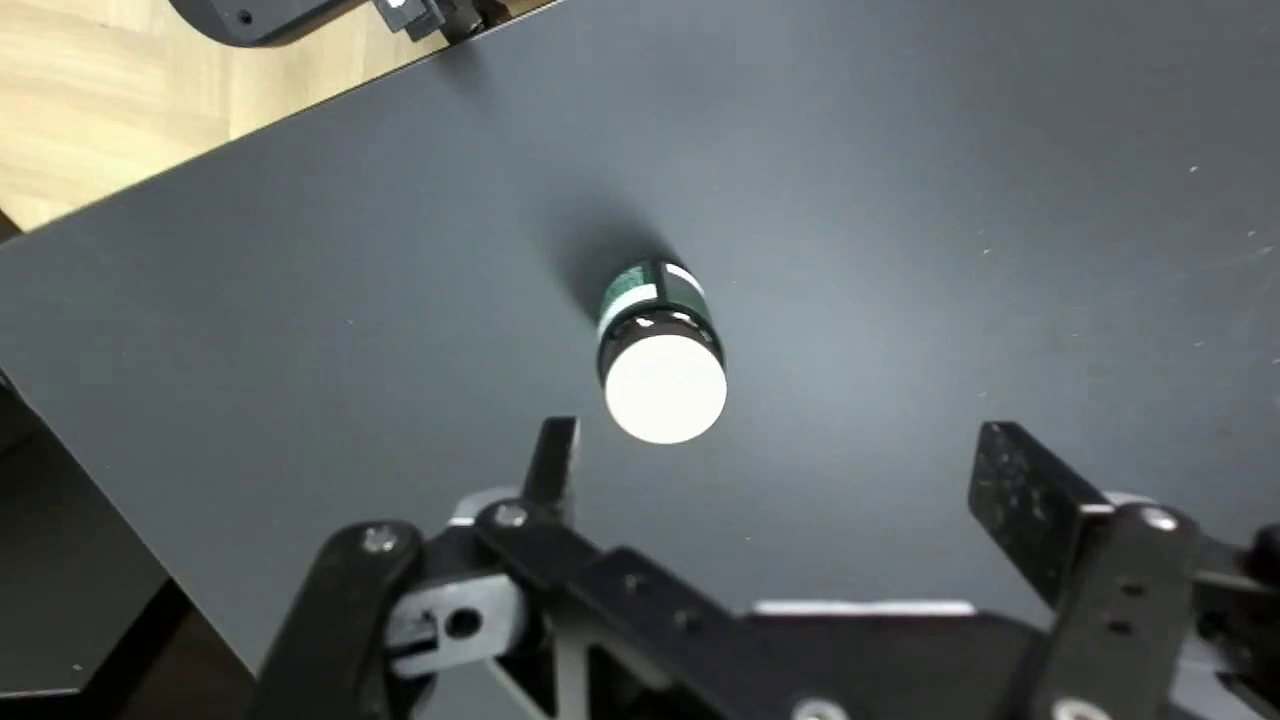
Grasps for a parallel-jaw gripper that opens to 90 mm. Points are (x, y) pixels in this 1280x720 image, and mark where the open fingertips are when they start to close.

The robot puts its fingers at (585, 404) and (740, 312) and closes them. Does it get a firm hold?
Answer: Yes

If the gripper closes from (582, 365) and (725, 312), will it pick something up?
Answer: Yes

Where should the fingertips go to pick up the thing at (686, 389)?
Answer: [[576, 370], [744, 348]]

